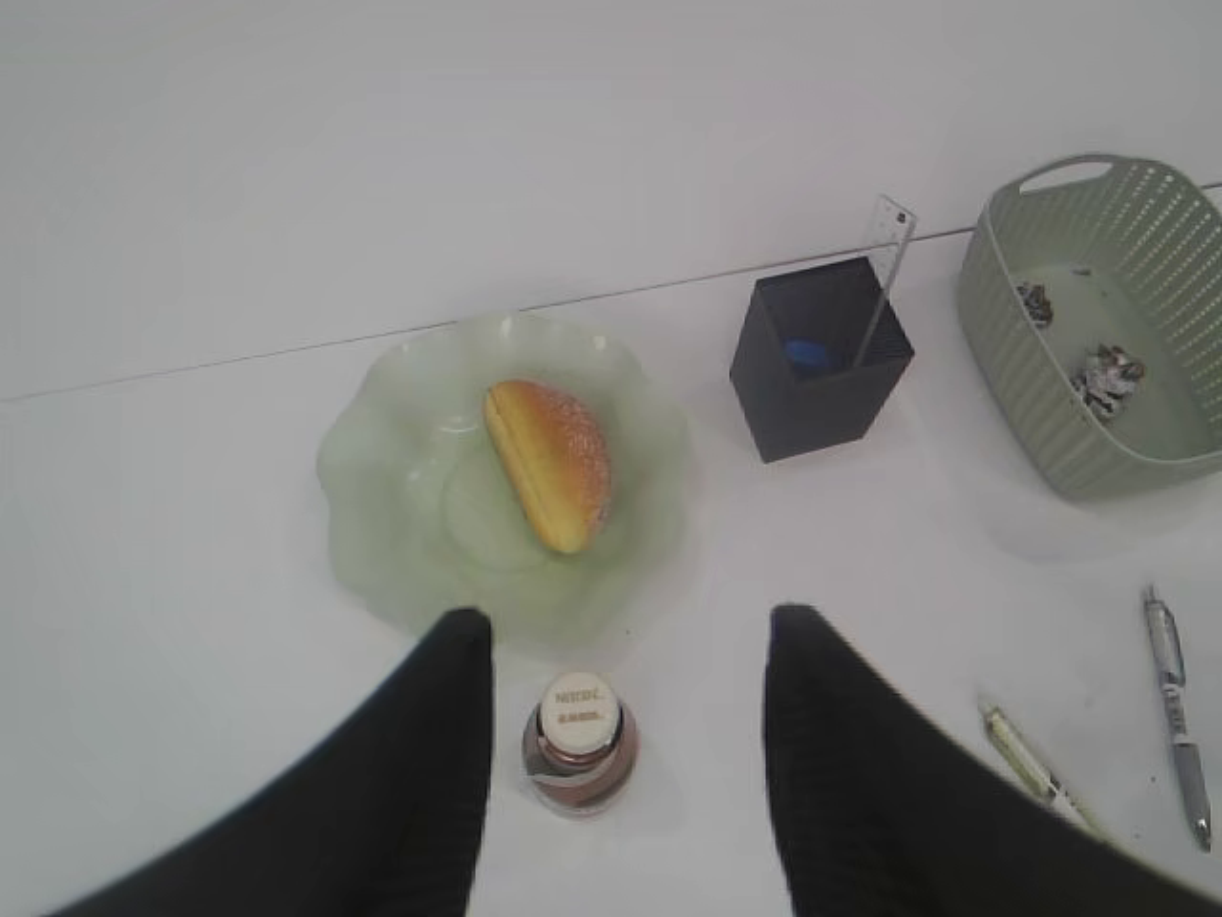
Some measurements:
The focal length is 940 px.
- I need the 3D location of the bread in the camera's coordinate frame (x right, y down, z forward). What is it in cm?
= (-3.7, 0.7, 54.2)
- Locate the bottle in 3D relative to the camera. Output x, y, z in cm, where the axes are x right, y down, z forward.
= (-1.4, 12.3, 37.6)
